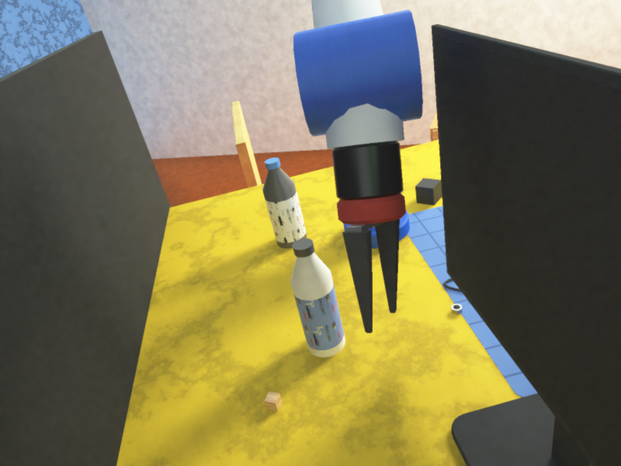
- does the cube at (x=273, y=401) exceed 150 centimetres in distance from the camera
1: No
2: Yes
- 1
- Is the point at (x=61, y=152) located more distant from the camera compared to the bottle at (x=282, y=205)?
1: Yes
2: No
- 2
- Could you check which is nearer to the camera, the point at (x=64, y=223) or the point at (x=472, y=443)?
1: the point at (x=472, y=443)
2: the point at (x=64, y=223)
- 1
- Give me the depth of the point at (x=324, y=175).
1: 86.1 centimetres
2: 134.4 centimetres
- 2
